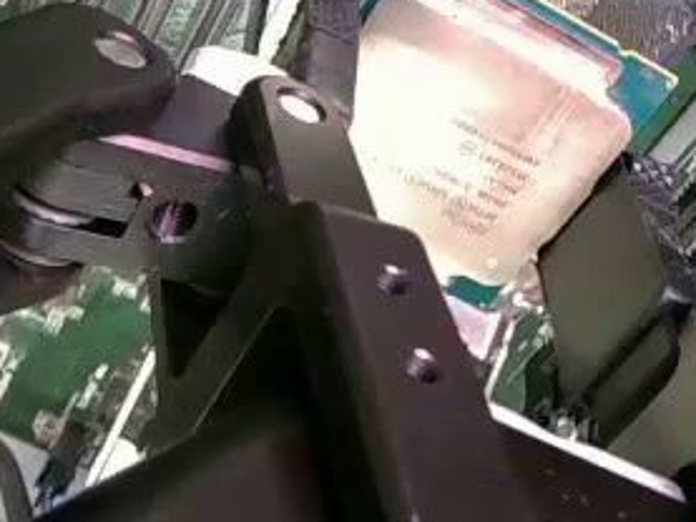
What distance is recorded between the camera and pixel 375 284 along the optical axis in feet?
0.28

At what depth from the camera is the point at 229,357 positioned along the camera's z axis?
0.311ft

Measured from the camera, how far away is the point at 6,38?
3.79 inches

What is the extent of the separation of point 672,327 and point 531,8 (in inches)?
1.91

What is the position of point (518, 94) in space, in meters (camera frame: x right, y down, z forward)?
(0.024, -0.024, 0.140)

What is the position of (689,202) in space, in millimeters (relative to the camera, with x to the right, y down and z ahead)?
(63, -11, 182)

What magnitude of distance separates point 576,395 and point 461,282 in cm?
3.4

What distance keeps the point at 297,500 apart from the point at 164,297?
4.3cm

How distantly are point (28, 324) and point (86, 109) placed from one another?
138 mm

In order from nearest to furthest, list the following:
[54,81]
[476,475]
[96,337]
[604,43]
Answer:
[476,475]
[54,81]
[604,43]
[96,337]

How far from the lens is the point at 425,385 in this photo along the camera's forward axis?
0.251ft

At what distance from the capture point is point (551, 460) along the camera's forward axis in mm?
87

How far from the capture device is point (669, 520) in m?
0.09

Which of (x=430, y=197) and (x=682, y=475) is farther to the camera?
(x=430, y=197)

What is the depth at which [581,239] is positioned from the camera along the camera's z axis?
150 mm

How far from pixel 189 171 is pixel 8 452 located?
0.15m

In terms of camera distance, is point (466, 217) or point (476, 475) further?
point (466, 217)

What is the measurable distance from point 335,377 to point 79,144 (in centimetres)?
3.7

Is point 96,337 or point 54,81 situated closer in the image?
point 54,81

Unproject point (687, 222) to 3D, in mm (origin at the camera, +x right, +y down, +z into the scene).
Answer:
(64, -7, 185)

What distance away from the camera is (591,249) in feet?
0.48

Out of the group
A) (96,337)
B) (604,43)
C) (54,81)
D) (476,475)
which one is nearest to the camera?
(476,475)

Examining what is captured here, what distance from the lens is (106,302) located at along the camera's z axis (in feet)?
0.71
